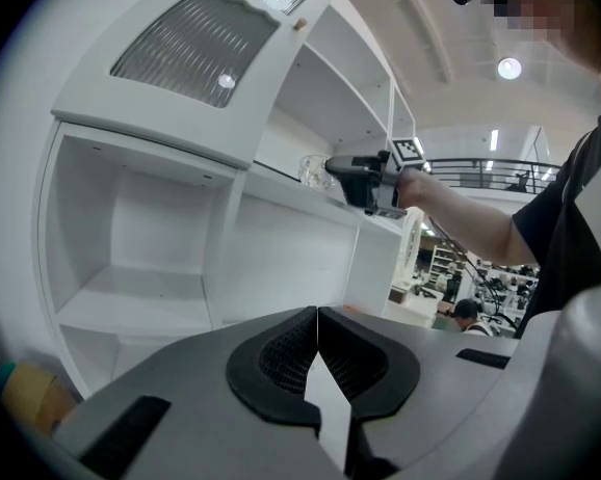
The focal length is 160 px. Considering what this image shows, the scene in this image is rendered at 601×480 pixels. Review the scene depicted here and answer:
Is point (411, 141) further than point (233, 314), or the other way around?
point (233, 314)

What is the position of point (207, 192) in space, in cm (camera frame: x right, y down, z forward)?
(-24.4, -12.0, 37.2)

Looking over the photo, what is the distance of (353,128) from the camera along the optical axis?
449 millimetres

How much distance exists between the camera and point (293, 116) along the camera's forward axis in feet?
1.513

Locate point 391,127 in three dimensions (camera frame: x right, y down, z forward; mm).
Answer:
(320, -404, 430)

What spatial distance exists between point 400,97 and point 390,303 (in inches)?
54.02

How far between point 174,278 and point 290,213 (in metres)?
0.400

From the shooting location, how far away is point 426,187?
22.4cm

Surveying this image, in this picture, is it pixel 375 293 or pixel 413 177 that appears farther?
pixel 375 293

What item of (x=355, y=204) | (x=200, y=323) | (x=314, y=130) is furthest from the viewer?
(x=314, y=130)

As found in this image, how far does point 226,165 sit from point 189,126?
6.7 cm

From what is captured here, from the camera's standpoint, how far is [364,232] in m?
0.776

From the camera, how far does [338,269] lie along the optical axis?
2.540 ft

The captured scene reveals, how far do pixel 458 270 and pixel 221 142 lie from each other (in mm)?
6021

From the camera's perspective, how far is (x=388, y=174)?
0.236m

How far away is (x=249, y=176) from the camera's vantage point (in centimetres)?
23.1

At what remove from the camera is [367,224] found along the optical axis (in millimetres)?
544
